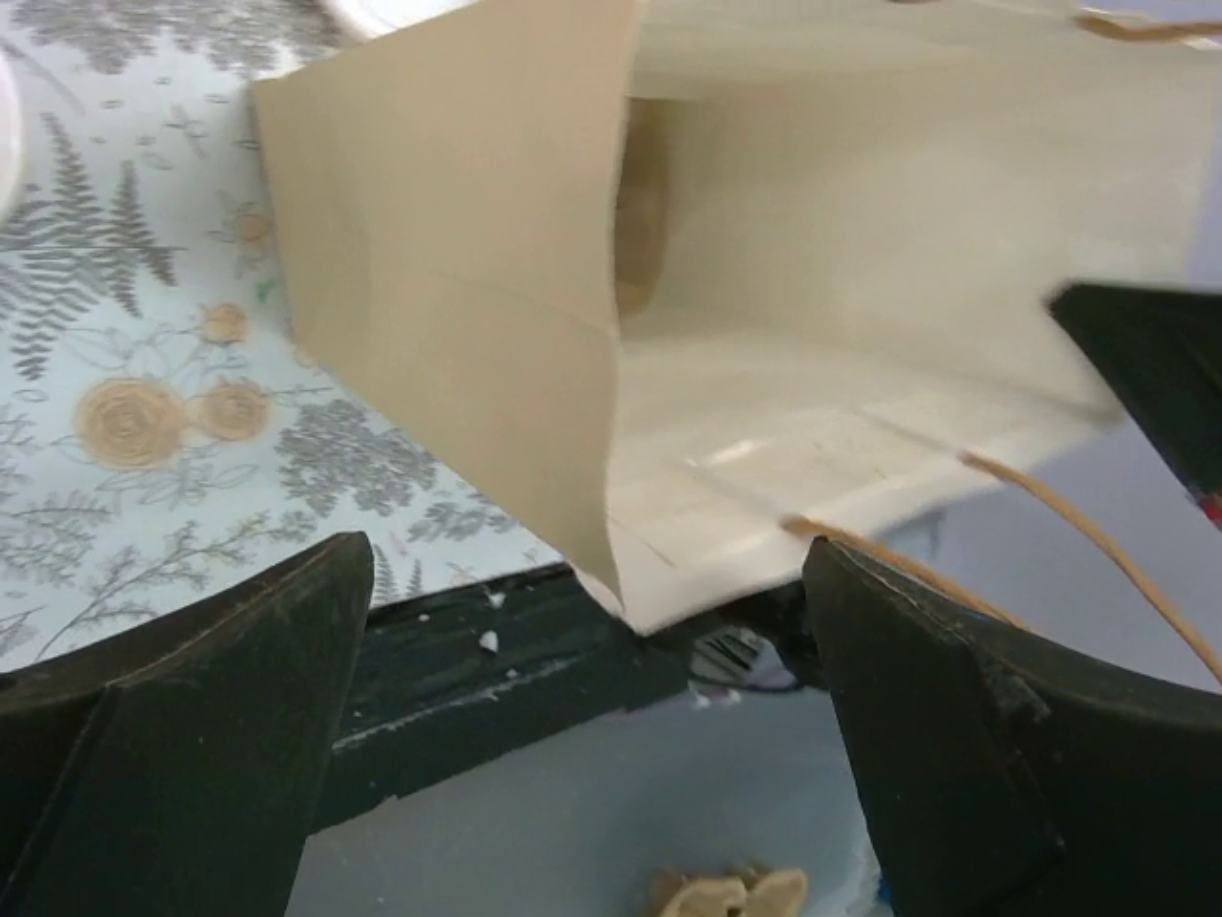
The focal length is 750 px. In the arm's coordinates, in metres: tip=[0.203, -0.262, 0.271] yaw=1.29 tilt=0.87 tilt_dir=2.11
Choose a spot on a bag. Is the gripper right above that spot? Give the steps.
Bag: pixel (842, 329)
Where the gripper would land: (244, 378)
Offset right in the picture ≈ 0.200 m
Offset up in the picture ≈ 0.024 m
Picture right, in the arm's axes = (cos(yaw), sin(yaw)) = (cos(1.29), sin(1.29)) = (0.277, 0.961)
Picture up, in the arm's axes = (-sin(yaw), cos(yaw)) = (-0.961, 0.277)
Move = offset right · picture right + offset up · picture up = 0.200 · (0.277, 0.961) + 0.024 · (-0.961, 0.277) = (0.032, 0.199) m
Goal = tip + move = (0.203, -0.262) + (0.032, 0.199) = (0.235, -0.063) m
Length of the move = √(0.032² + 0.199²) = 0.202 m
Lined up (within 0.02 m)? 0.202 ≥ 0.02, so no
